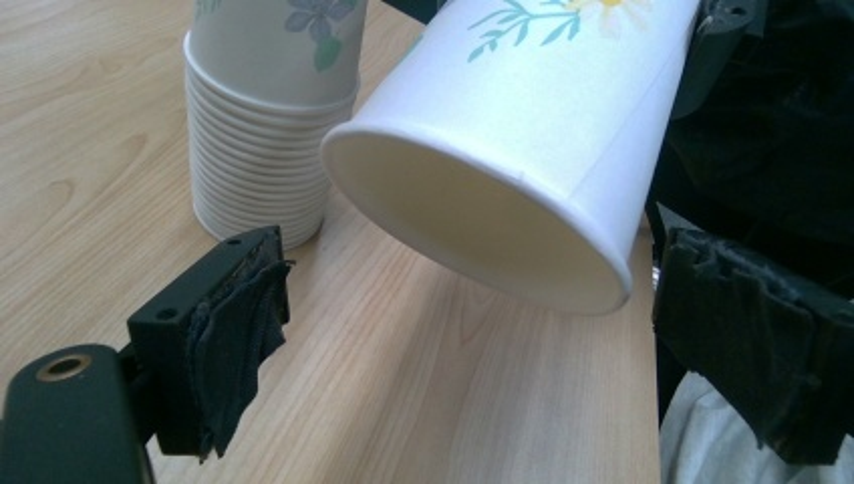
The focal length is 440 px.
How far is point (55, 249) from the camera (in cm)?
19.9
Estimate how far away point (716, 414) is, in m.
0.271
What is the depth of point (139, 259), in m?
0.210
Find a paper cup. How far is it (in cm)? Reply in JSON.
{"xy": [494, 154], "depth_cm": 6.6}
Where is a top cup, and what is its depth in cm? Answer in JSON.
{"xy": [276, 47], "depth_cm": 15.4}
